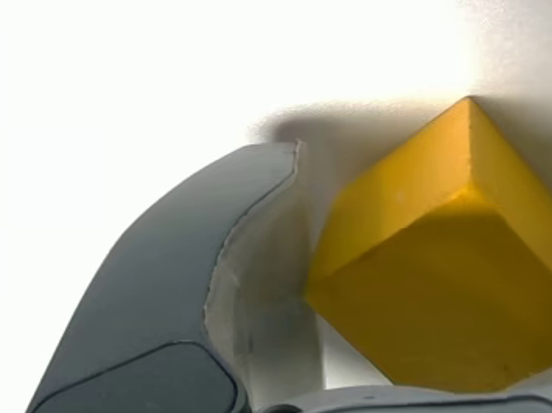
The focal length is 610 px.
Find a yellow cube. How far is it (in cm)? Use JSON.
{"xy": [451, 272], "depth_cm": 10.7}
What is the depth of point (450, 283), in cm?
10.8
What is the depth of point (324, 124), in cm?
14.0
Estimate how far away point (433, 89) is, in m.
0.130
